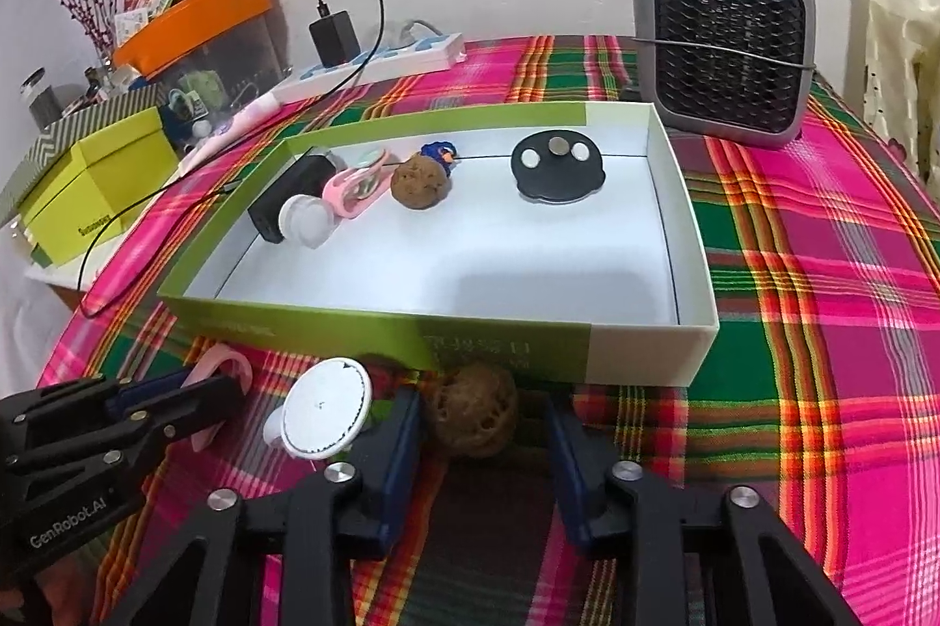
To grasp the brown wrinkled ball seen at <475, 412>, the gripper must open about 3 centimeters.
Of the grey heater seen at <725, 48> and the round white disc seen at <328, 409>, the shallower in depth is the round white disc.
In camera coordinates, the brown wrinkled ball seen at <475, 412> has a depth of 10 centimeters.
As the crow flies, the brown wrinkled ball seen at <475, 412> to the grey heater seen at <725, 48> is 23 centimeters.
